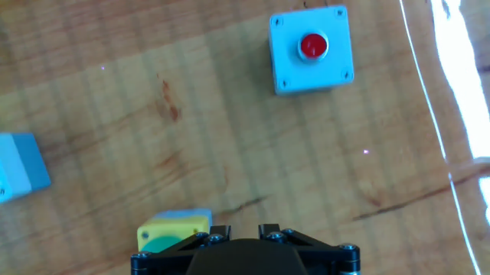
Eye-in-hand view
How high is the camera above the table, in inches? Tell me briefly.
The camera is at 16.7 inches.

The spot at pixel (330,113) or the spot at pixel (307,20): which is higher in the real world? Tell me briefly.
It's the spot at pixel (307,20).

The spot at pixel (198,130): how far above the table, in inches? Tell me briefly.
It's 0.0 inches up.

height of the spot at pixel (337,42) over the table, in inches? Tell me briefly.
Its height is 3.3 inches.

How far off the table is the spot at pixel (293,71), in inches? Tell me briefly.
Its height is 3.3 inches.

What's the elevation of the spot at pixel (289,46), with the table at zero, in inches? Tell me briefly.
It's 3.3 inches up.

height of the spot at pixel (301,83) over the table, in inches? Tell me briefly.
Its height is 3.3 inches.

